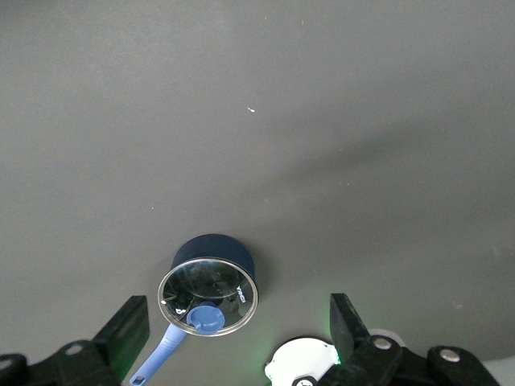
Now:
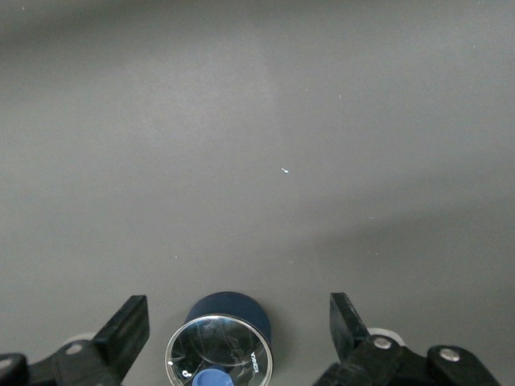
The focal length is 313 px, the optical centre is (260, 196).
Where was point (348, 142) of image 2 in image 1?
[314, 74]
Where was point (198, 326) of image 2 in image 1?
[185, 270]
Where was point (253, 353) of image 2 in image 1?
[238, 287]
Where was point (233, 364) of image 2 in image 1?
[221, 296]
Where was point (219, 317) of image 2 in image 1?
[203, 260]
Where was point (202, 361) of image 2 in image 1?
[193, 298]
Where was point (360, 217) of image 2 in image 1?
[329, 150]
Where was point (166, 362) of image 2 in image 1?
[160, 302]
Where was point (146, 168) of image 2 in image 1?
[103, 121]
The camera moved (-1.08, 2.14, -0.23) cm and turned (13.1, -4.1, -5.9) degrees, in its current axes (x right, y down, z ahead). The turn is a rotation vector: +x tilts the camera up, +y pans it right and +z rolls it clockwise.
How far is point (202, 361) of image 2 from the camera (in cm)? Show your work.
Same point in image 1: (193, 298)
Lens distortion: small
With the camera's turn undone = (193, 298) rotated by (-13.1, 4.1, 5.9) degrees = (195, 375)
Shift in y = 375 - 361 = 14 px
Pixels from centre = 375 - 196 = 179 px
Depth = (focal length × move down - pixels from centre × move ahead) / shift = (313 × 2.14 - 179 × (-0.23)) / 14 = (669.82 - (-41.17)) / 14 = 710.99 / 14 = 50.8 cm
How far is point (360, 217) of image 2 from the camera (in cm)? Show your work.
Same point in image 1: (329, 150)
Lens distortion: small
With the camera's turn undone = (329, 150) rotated by (-13.1, 4.1, 5.9) degrees = (353, 230)
Shift in y = 230 - 217 = 13 px
Pixels from centre = 230 - 196 = 34 px
Depth = (focal length × move down - pixels from centre × move ahead) / shift = (313 × 2.14 - 34 × (-0.23)) / 13 = (669.82 - (-7.82)) / 13 = 677.64 / 13 = 52.1 cm
